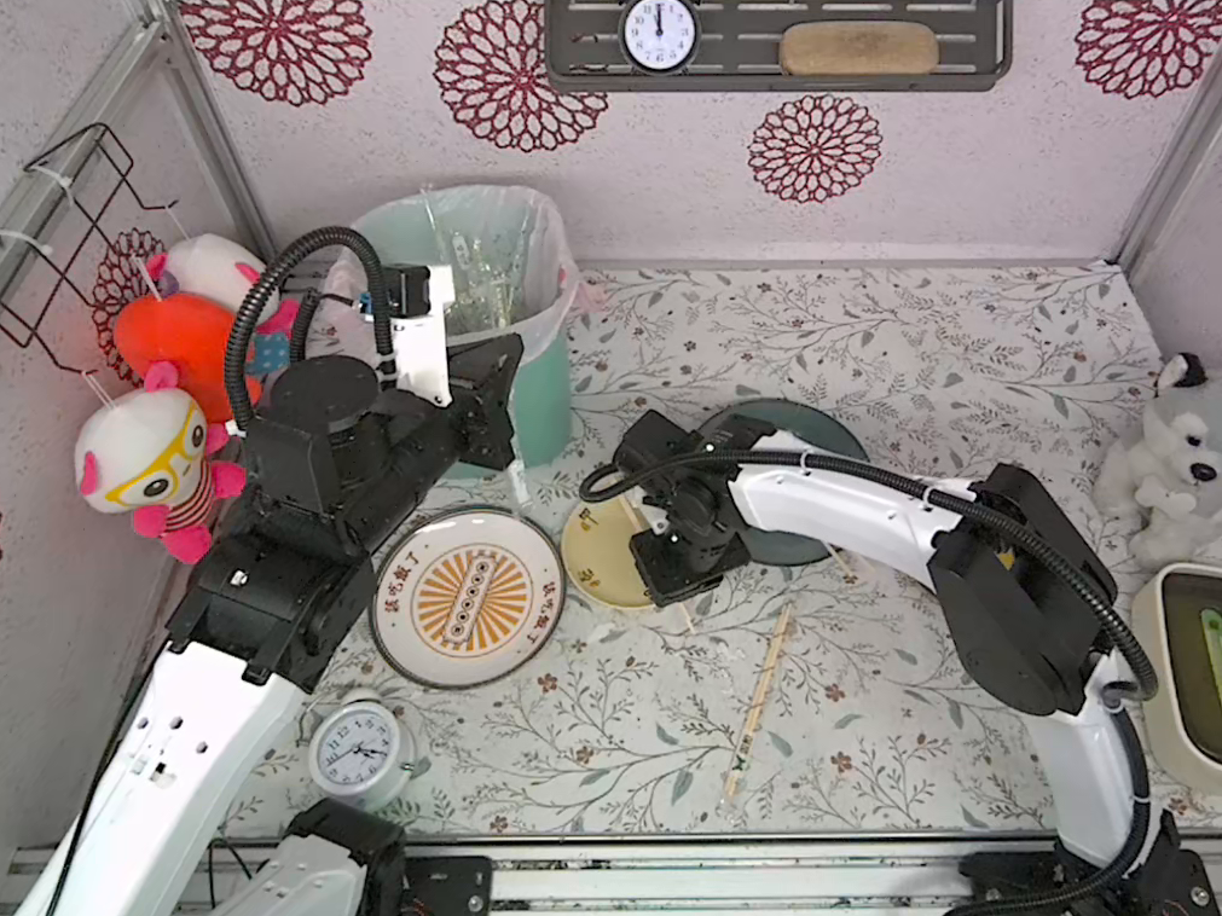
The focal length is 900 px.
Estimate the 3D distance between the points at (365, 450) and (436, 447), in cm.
8.6
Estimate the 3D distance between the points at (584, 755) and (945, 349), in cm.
65.8
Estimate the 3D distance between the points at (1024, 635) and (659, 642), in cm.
45.9
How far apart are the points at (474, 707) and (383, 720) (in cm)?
8.9
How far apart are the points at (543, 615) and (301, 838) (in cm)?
30.8
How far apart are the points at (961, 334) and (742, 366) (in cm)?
29.2
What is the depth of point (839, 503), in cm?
60.3
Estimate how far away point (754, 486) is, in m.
0.652
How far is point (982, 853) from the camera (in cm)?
78.6
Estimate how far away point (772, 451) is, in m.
0.666
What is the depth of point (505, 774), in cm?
82.7
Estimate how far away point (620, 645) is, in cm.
91.0
